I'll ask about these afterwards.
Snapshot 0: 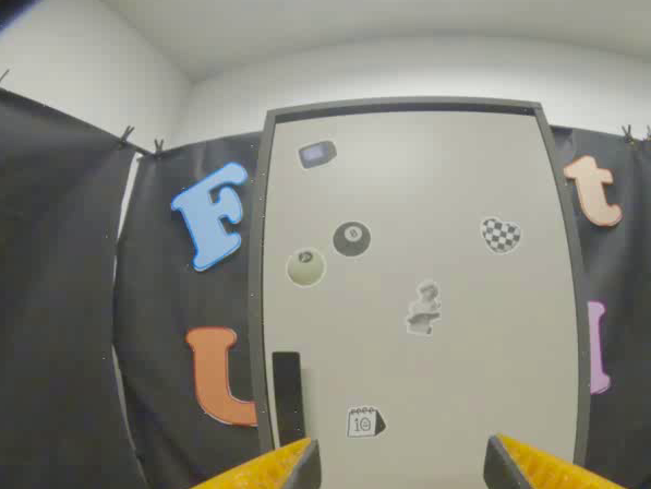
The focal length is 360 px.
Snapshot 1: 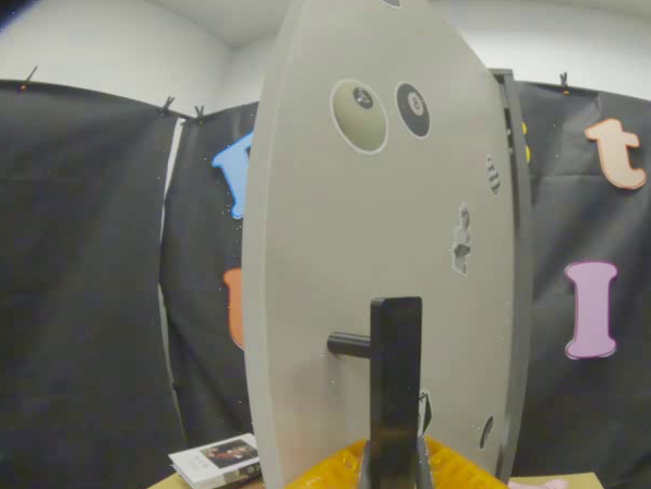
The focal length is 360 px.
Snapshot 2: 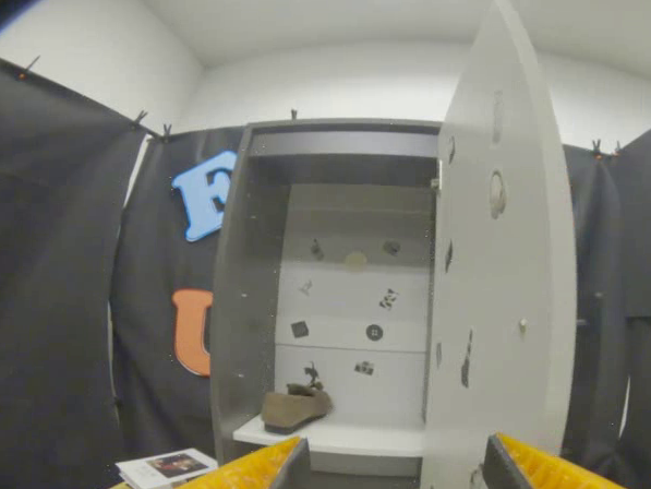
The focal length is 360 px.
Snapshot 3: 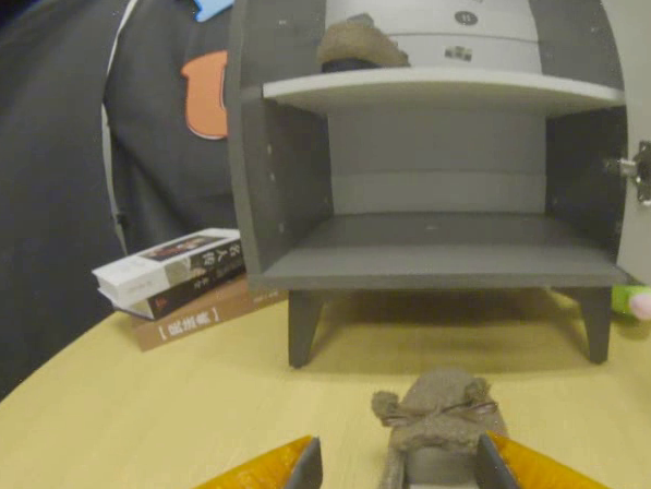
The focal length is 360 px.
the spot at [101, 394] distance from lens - 32 centimetres
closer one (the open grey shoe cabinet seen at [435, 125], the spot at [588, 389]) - the spot at [588, 389]
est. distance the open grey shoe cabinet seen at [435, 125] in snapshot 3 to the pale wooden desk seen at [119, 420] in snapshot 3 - 56 centimetres
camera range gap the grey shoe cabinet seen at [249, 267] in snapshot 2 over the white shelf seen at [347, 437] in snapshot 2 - 16 centimetres
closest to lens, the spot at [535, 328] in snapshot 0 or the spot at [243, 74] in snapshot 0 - the spot at [535, 328] in snapshot 0
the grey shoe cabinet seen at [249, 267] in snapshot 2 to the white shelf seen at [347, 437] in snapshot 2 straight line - 40 centimetres
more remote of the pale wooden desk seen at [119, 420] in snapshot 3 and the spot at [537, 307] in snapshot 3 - the spot at [537, 307] in snapshot 3
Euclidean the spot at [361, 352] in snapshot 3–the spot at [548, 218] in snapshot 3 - 33 centimetres
